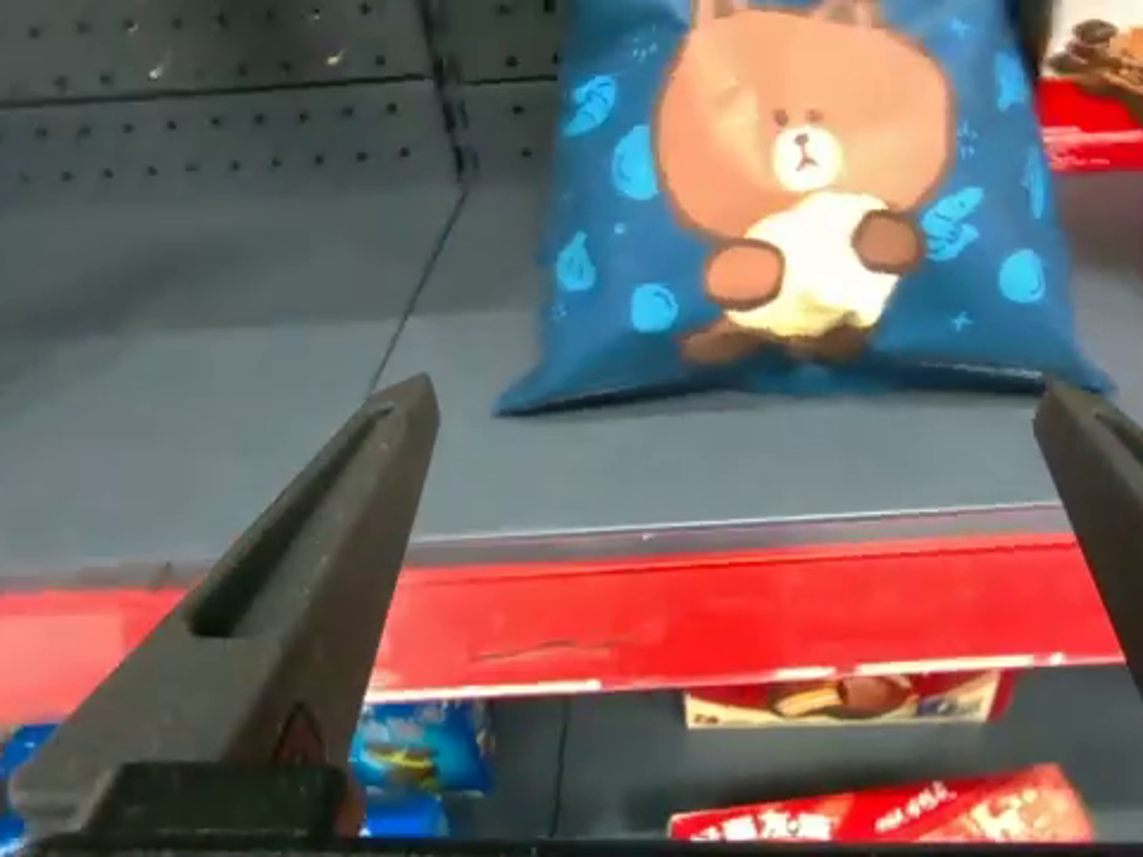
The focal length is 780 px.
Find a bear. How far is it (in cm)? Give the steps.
Pixel: (803, 115)
Edges: (660, 182), (941, 182)
Span in pixels = 941 - 660 = 281 px
Actual span ≈ 8.2 cm
Depth = focal length × actual span / span in pixels = 780 × 8.2 / 281 = 22.8 cm
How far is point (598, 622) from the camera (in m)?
0.232
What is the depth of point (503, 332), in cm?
32.5
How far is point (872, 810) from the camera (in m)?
0.470
